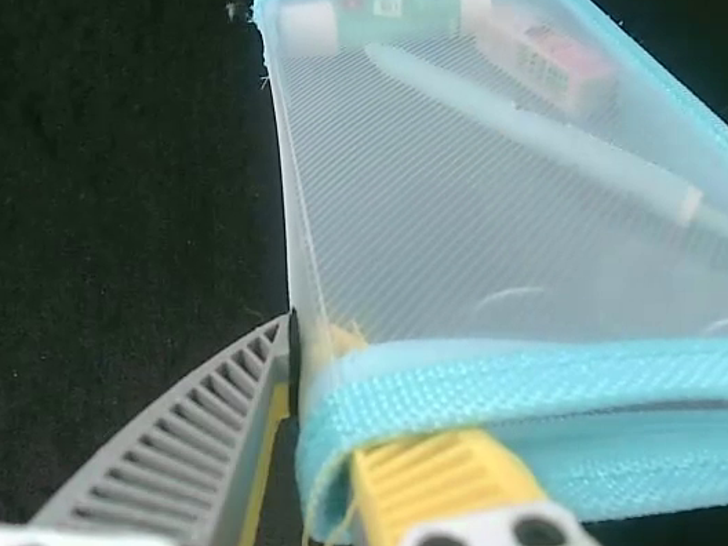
the spot at pixel x=246, y=469 or the spot at pixel x=69, y=359 nearer to camera

the spot at pixel x=246, y=469

Depth-wise, which is further back, the spot at pixel x=62, y=149 or the spot at pixel x=501, y=498?

the spot at pixel x=62, y=149

How far away does the spot at pixel x=204, y=359 sit from the point where this was shot, in centimetres?

27.4cm

From where this photo was taken, how far away is the spot at pixel x=195, y=385, in centimetres?

10.6cm

